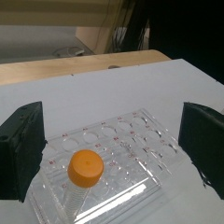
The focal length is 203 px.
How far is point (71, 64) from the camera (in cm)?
49.7
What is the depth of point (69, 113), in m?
0.333
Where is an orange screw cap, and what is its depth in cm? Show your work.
Position in the image: (85, 169)
Opposite edges: (79, 187), (91, 151)
Size in pixels = √((91 − 79)² + (187 − 151)²) = 38 px
Physical size ≈ 2.3 cm
Depth = focal length × physical size ÷ size in pixels = 203 × 2.3 ÷ 38 = 12.3 cm
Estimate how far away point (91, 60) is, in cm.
54.1
